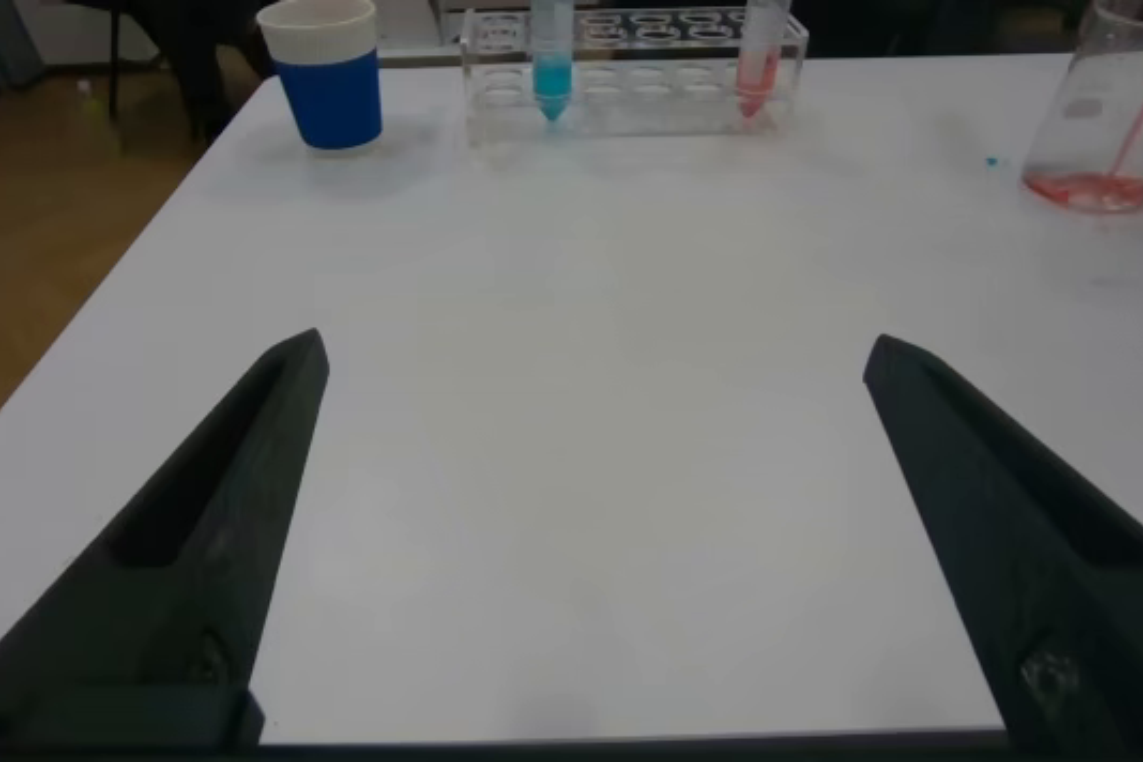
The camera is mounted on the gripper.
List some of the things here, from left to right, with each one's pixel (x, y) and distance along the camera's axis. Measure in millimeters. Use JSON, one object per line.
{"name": "blue and white cup", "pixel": [324, 52], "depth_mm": 440}
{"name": "plastic centrifuge tube", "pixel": [544, 46], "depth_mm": 472}
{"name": "clear test tube rack", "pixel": [664, 71], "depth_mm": 503}
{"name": "plastic centrifuge tube", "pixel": [767, 43], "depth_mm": 471}

